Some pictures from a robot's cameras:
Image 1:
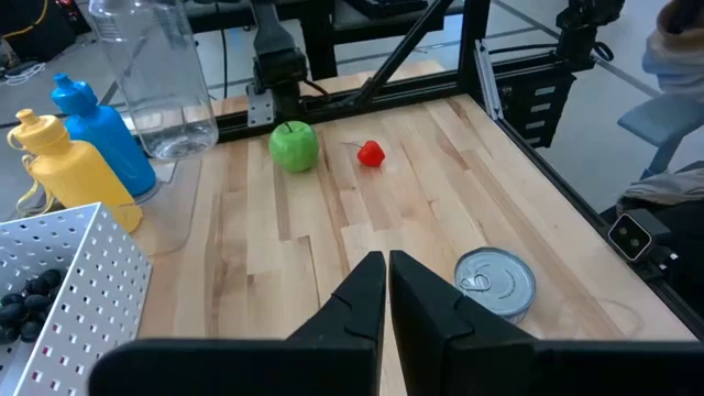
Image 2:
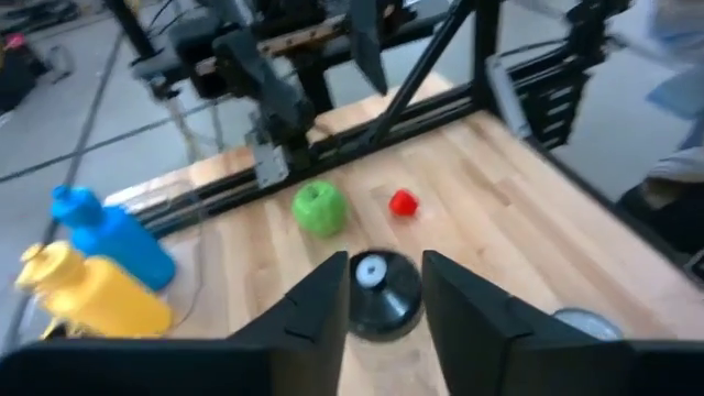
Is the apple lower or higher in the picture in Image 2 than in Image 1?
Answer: lower
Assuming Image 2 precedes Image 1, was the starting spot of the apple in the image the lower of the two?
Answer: yes
